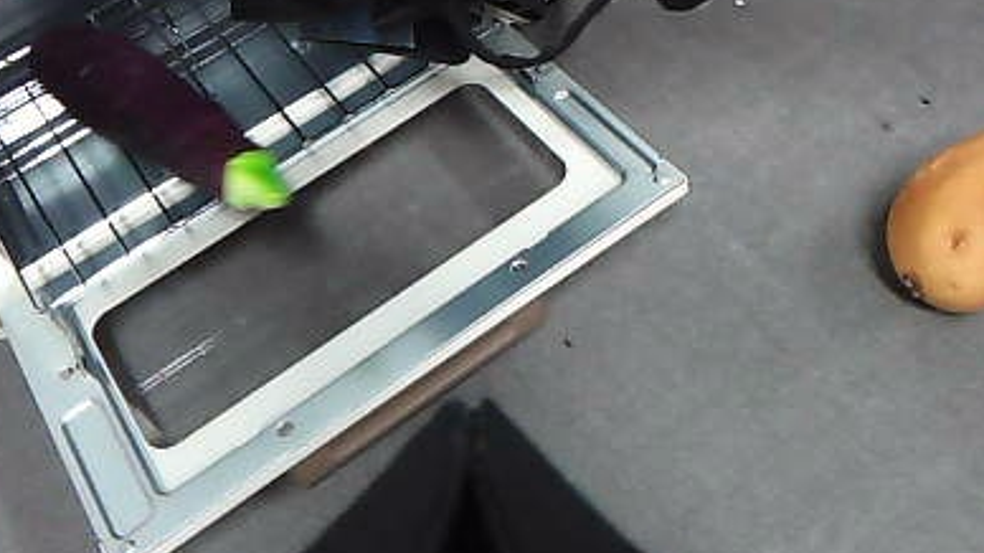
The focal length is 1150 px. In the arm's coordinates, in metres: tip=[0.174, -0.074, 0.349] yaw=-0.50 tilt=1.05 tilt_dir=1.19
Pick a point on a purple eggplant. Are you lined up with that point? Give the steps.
Purple eggplant: pixel (135, 100)
Spot straight below the gripper: below the image
Gap right in the image ≈ -0.209 m
Gap up in the image ≈ 0.321 m
Image right, in the arm's axes = (cos(yaw), sin(yaw)) = (cos(-0.50), sin(-0.50)) = (0.878, -0.479)
Image up, in the arm's axes = (-sin(yaw), cos(yaw)) = (0.479, 0.878)
Move = gap right × image right + gap up × image up = -0.209 × (0.878, -0.479) + 0.321 × (0.479, 0.878) = (-0.030, 0.382) m
New position = tip + move = (0.174, -0.074) + (-0.030, 0.382) = (0.144, 0.308) m
Length of the move = √((-0.030)² + 0.382²) = 0.383 m
Lined up (within 0.02 m)? 0.383 ≥ 0.02, so no
